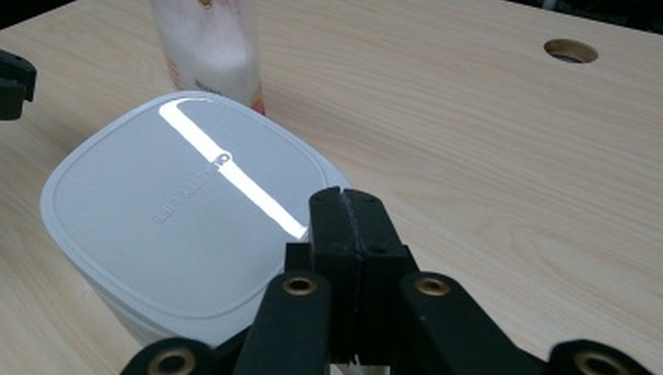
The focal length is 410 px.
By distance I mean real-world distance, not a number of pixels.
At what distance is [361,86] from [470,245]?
18.4 centimetres

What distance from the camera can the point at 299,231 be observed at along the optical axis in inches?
4.25

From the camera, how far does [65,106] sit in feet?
1.149

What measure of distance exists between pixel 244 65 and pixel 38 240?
0.581 feet

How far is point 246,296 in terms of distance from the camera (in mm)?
93

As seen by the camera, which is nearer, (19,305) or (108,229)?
(108,229)

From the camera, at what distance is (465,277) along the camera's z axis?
0.788ft

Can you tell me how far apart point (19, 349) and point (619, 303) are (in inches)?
12.93

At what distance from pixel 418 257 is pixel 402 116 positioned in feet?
0.458

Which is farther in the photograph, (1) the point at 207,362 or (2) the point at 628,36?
(2) the point at 628,36

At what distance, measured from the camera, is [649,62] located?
405 millimetres

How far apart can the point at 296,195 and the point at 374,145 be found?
0.682ft

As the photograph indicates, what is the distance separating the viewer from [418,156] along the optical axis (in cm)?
31.0

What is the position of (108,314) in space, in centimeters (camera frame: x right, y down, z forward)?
(-12.6, 7.2, 21.7)

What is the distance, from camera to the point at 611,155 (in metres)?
0.315

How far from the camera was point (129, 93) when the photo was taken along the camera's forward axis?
36.4 cm

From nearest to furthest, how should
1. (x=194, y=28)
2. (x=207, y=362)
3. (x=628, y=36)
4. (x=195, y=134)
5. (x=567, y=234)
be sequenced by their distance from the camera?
1. (x=207, y=362)
2. (x=195, y=134)
3. (x=194, y=28)
4. (x=567, y=234)
5. (x=628, y=36)

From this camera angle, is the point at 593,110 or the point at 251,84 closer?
the point at 251,84

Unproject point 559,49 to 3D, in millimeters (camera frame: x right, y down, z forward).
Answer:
(232, -141, 428)

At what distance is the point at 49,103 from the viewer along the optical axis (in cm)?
35.4

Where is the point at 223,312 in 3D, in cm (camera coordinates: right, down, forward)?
(-2.5, 2.9, 9.0)

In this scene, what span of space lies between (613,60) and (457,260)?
30.4 cm

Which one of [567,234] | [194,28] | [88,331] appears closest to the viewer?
[88,331]
